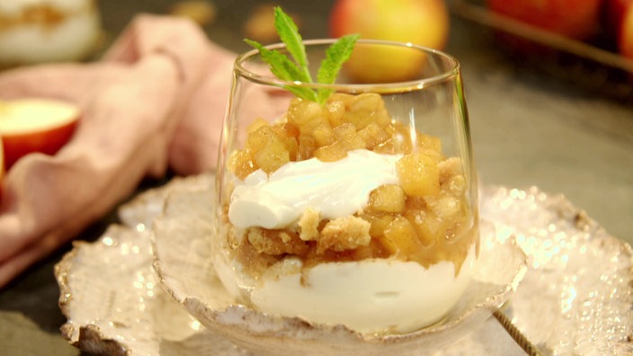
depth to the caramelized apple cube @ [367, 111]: 34.3 cm
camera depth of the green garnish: 36.5 cm
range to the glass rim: 32.7 cm
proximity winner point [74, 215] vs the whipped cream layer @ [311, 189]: The whipped cream layer @ [311, 189]
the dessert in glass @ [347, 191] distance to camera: 32.8 cm
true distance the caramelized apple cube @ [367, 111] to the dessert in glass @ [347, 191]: 3.0 cm
